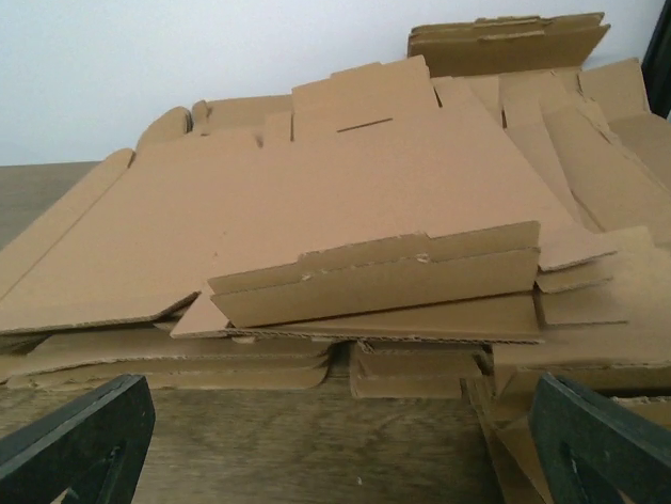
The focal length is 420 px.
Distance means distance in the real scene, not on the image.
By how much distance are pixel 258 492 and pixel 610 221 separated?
24.5 cm

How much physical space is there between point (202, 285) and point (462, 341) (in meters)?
0.137

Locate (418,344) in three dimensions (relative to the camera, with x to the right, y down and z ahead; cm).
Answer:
(3.5, 3.9, 17.7)

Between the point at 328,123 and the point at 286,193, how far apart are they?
0.114 metres

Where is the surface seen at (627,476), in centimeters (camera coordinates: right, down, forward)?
(4.9, 3.7, 6.9)

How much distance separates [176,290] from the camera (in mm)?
223

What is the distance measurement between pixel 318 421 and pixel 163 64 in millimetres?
412

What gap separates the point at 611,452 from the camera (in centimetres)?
7.3

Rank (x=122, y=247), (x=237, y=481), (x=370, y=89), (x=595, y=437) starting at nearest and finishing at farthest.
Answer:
(x=595, y=437) → (x=237, y=481) → (x=122, y=247) → (x=370, y=89)

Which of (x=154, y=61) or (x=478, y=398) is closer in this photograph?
(x=478, y=398)

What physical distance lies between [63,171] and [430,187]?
41.6 centimetres

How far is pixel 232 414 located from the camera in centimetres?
20.6

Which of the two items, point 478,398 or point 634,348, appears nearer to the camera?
point 634,348

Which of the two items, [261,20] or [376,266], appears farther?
[261,20]

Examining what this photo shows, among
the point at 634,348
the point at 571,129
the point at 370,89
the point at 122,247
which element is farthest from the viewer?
the point at 370,89

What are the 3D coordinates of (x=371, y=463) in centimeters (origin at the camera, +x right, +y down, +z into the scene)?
(1.6, 9.3, 18.1)

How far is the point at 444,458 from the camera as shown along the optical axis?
181 millimetres

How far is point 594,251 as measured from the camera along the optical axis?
6.48 inches

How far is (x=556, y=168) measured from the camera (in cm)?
26.5

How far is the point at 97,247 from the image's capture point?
276 millimetres

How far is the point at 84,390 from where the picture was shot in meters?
0.222

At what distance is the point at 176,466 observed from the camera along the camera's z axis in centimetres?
18.7

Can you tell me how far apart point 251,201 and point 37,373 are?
0.521 feet
